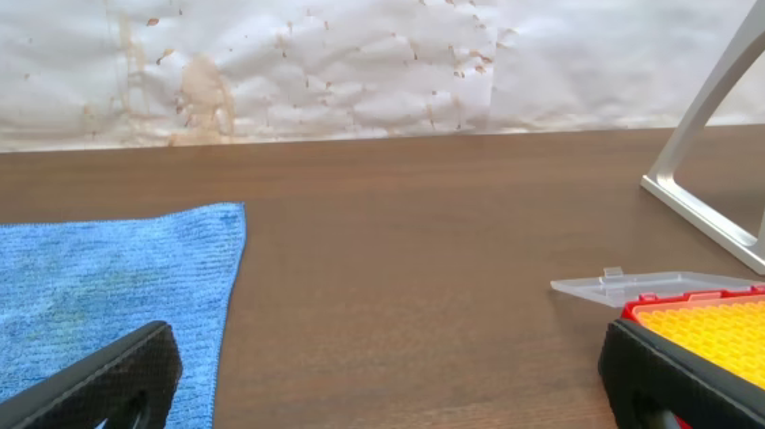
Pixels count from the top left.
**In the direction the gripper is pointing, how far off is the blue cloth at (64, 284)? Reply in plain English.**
About 19.0 cm, forward only.

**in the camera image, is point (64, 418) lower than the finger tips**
Yes.

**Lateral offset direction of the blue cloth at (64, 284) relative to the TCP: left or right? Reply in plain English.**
For the blue cloth at (64, 284), it's left.

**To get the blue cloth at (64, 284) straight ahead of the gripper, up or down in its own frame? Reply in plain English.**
Go down.

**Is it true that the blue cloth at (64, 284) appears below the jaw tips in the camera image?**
No.

